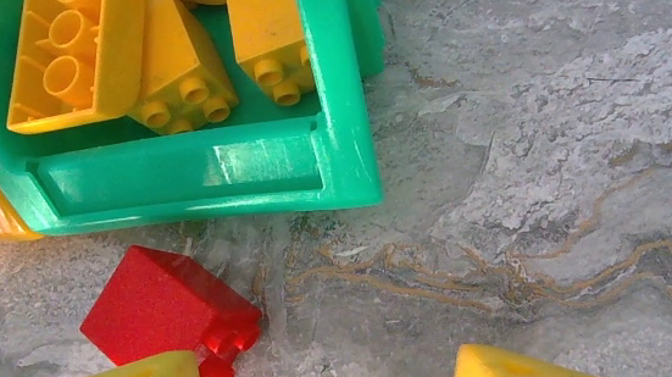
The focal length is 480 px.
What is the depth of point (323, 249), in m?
0.163
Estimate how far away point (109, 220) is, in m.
0.152
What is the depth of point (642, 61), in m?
0.146
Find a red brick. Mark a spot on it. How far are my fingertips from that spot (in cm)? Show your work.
Where the fingertips would meet: at (327, 371), depth ≈ 9.3 cm
Red brick: at (168, 306), depth ≈ 14.1 cm
Ahead = object depth - fingertip depth = 14.1 - 9.3 = 4.8 cm
Right of the fingertips ≈ -4.7 cm
Down from the fingertips ≈ -0.1 cm
Total distance = √(ahead² + right² + down²) = √(4.8² + (-4.7)² + (-0.1)²) = 6.7 cm
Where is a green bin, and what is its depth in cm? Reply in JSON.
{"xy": [198, 172], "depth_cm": 13.9}
